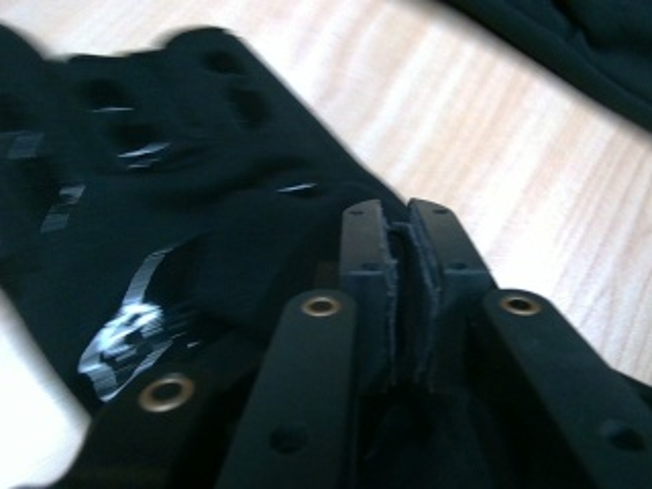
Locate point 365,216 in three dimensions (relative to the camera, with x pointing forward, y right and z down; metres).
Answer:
(0.099, 0.009, -0.006)

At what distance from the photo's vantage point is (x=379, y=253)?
0.281 feet

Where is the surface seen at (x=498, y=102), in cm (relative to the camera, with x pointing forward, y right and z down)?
(14.9, 6.0, -4.9)

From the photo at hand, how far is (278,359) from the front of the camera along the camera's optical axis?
0.207ft

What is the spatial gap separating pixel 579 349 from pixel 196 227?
0.09 m

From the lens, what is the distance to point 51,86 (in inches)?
4.96

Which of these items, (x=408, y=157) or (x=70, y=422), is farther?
(x=408, y=157)

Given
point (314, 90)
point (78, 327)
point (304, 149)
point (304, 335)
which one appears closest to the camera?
point (304, 335)

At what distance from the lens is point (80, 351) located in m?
0.10

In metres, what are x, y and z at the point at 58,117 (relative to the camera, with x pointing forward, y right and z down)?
(0.120, -0.069, -0.033)

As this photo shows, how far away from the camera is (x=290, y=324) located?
7.1 centimetres

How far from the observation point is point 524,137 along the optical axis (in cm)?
14.5

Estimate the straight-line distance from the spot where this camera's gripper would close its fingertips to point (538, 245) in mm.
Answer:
52

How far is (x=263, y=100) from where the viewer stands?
132 millimetres

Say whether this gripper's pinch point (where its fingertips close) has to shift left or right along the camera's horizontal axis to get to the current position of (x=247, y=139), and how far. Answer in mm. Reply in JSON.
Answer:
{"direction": "left", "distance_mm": 41}

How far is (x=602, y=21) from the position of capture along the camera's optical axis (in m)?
0.16

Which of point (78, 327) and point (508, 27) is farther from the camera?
point (508, 27)

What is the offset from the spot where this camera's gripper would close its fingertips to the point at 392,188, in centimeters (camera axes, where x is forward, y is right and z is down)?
(2.6, 0.1, -1.9)

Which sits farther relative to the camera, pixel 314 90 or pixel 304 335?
pixel 314 90

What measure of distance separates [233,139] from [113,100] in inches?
1.37

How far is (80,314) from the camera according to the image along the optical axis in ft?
0.34

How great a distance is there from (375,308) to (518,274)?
69 millimetres

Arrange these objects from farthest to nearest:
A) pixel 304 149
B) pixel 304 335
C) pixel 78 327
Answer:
pixel 304 149 → pixel 78 327 → pixel 304 335

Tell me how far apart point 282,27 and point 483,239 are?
0.10m

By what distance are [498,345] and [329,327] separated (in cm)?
2.6

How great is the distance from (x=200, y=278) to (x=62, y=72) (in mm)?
75

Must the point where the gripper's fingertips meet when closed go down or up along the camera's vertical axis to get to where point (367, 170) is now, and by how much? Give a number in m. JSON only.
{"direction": "up", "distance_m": 0.025}
